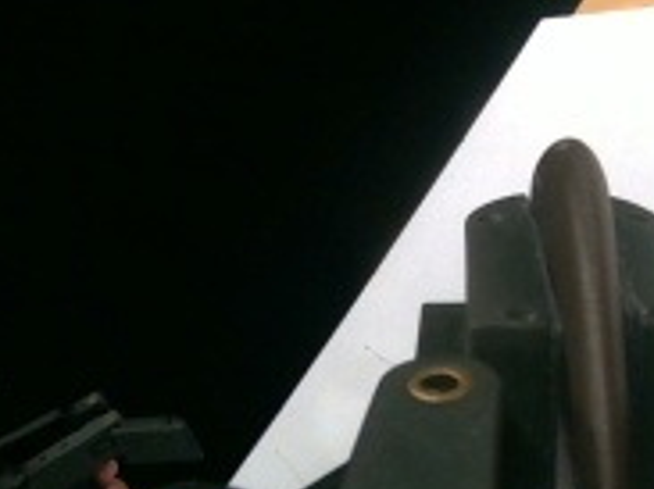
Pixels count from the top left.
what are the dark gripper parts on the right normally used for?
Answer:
grabbing and holding things
camera to the spot at pixel (409, 87) distance pls
Answer in millimetres.
Answer:
1305 mm
the depth at the point seen at (580, 333) in millimetres?
Answer:
79 mm
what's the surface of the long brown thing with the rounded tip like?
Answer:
smooth, with no bold pattern
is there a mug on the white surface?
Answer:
no, there's no mug on it.
